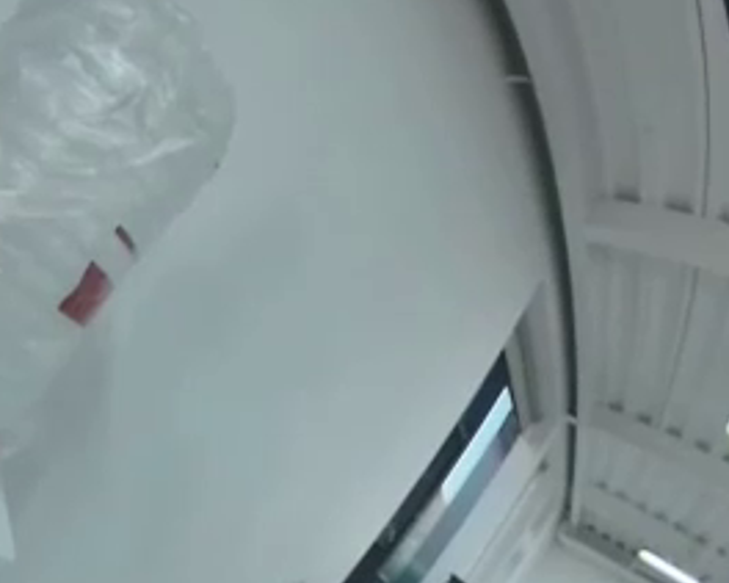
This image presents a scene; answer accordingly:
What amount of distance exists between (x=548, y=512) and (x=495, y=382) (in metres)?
2.58

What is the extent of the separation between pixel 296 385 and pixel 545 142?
66.02 inches

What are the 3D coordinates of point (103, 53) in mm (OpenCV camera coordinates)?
(-201, -220, 313)

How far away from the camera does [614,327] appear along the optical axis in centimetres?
259.4

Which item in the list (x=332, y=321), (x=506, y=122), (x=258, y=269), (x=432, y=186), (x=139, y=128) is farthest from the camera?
(x=506, y=122)

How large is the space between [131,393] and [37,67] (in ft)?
2.10

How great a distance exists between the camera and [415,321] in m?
1.47

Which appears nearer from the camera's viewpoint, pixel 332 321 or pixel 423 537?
pixel 332 321

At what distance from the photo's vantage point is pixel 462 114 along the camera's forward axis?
1.52 m

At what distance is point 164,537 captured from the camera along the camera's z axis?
31.77 inches

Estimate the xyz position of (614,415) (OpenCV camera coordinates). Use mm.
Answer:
(1932, 806, 3061)

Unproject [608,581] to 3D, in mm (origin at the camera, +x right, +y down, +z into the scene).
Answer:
(3072, 2994, 4010)

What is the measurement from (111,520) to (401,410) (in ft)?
3.50

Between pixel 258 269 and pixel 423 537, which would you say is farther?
pixel 423 537

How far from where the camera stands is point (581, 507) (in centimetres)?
445.1

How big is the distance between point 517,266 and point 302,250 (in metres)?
1.31

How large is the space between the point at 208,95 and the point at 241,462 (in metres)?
0.88

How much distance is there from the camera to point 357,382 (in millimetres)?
1286

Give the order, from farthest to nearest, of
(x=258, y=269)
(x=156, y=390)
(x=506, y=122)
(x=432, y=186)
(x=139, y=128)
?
1. (x=506, y=122)
2. (x=432, y=186)
3. (x=258, y=269)
4. (x=156, y=390)
5. (x=139, y=128)

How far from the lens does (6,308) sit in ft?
0.89

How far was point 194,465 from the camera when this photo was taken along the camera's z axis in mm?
866

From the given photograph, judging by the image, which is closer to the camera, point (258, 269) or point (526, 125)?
point (258, 269)

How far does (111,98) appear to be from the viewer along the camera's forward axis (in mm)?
318
